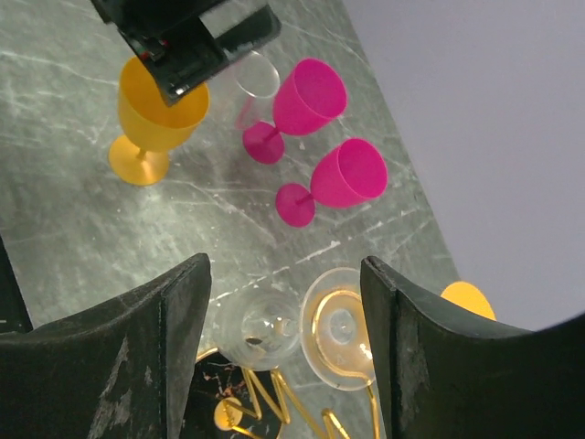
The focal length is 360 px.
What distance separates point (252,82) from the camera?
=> 41.1 centimeters, roughly.
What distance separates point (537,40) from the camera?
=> 54.5 centimeters, roughly.
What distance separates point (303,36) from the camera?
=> 70.4 centimeters, roughly.
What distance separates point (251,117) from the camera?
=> 41.5 centimeters, roughly.
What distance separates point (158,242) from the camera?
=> 46.0 centimeters, roughly.
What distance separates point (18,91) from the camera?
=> 42.1 centimeters, roughly.
